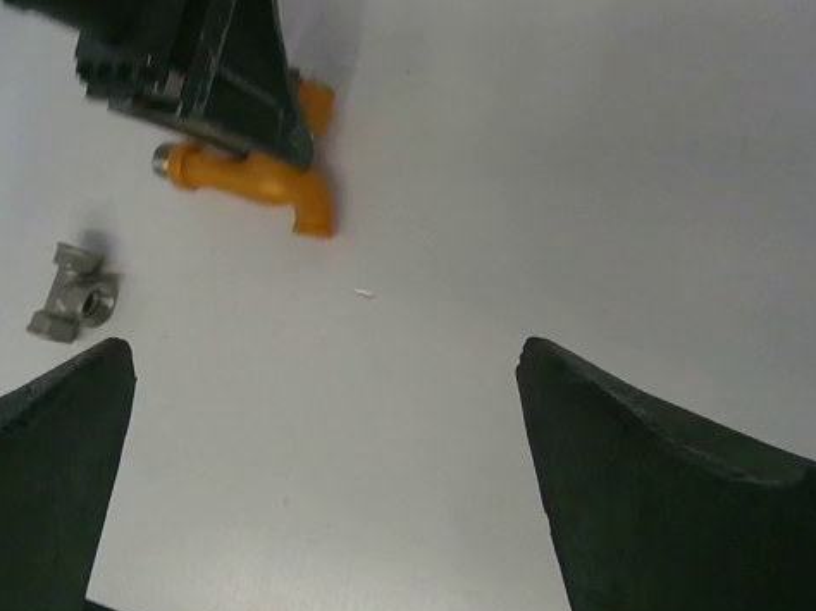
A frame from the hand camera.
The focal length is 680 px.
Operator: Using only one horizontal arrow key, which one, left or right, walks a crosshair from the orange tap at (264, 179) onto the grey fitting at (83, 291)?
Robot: Left.
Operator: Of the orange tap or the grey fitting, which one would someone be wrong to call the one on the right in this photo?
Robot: The grey fitting.
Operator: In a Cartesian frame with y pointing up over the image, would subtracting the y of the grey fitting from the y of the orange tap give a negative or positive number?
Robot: Positive.
